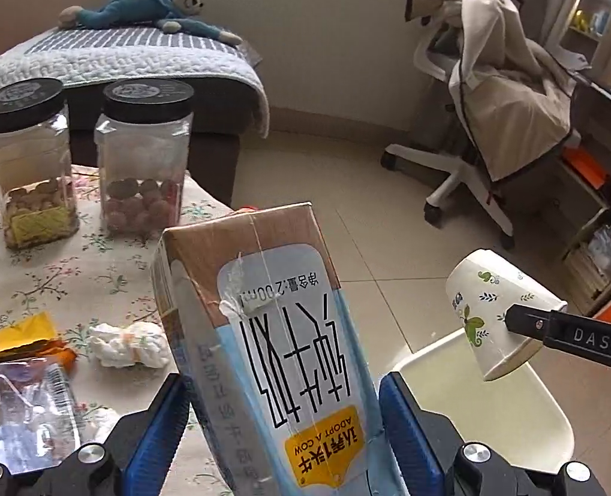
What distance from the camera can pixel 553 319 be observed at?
0.504 feet

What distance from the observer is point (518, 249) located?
1.220 metres

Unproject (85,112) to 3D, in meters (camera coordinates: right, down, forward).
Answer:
(-0.368, -0.244, 0.522)

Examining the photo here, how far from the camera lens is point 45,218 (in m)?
0.320

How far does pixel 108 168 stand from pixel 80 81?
0.308 meters

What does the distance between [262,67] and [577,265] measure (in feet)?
4.336

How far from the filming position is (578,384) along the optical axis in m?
0.790

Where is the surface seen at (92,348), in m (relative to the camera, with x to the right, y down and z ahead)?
(-0.165, 0.075, 0.245)

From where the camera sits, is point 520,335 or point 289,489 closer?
point 289,489

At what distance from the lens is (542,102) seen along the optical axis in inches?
32.04

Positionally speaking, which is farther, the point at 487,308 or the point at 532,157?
the point at 532,157

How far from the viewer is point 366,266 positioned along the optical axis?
0.877m

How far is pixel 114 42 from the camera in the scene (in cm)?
56.4

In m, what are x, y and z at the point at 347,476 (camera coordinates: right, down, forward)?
(0.013, 0.066, 0.093)

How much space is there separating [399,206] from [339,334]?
1.094m

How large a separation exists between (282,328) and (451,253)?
3.409 ft

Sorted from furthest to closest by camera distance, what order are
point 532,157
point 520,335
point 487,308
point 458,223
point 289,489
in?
point 458,223
point 532,157
point 487,308
point 520,335
point 289,489

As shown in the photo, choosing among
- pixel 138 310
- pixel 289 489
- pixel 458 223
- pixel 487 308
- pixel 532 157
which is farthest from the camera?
pixel 458 223

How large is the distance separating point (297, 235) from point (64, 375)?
0.604 ft

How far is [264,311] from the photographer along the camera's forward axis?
0.309ft

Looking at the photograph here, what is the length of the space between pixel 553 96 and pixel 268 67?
3.044 ft

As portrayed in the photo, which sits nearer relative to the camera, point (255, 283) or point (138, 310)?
point (255, 283)

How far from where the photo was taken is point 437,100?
52.16 inches
